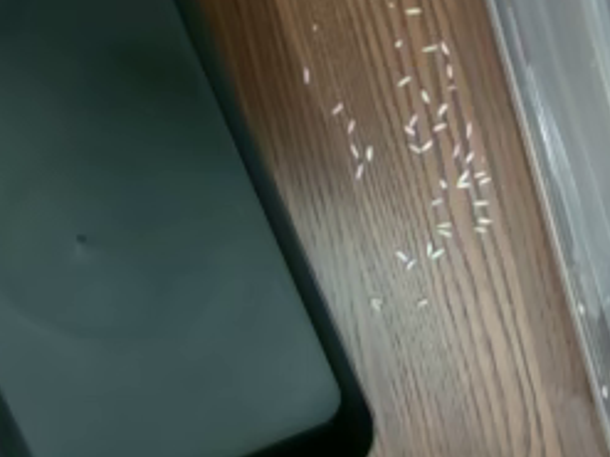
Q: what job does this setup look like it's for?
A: probably picking up or sorting small pieces
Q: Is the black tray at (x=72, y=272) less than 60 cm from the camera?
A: yes
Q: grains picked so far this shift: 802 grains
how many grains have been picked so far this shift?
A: 802 grains have been picked so far this shift.
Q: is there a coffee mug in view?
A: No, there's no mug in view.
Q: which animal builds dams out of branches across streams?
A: the beaver
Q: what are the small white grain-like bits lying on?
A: a brown wood-grain surface
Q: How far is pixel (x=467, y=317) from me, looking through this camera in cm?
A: 38.3
